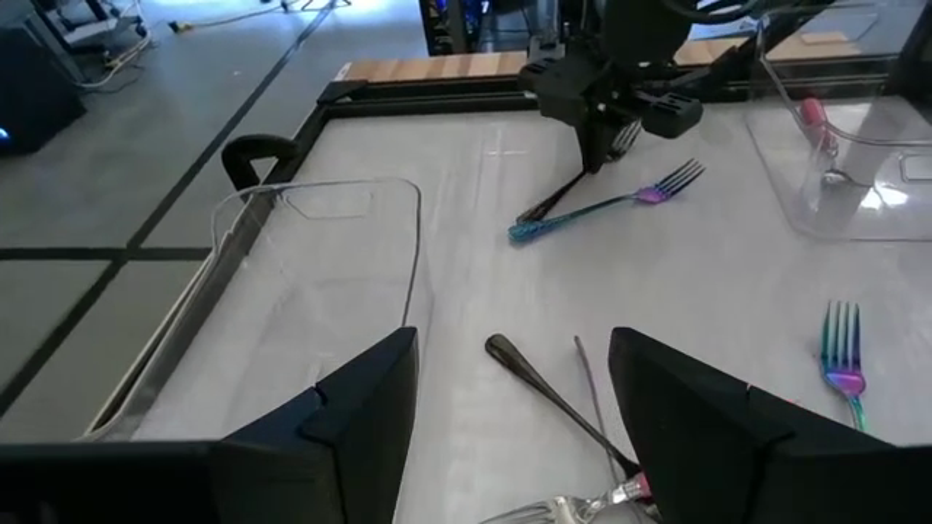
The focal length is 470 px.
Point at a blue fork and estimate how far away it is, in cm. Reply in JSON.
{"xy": [842, 373], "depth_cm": 34.4}
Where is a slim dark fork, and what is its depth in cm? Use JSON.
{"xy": [535, 213], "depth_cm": 50.0}
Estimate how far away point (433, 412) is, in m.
0.345
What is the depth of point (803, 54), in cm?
59.0
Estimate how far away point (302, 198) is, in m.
0.535
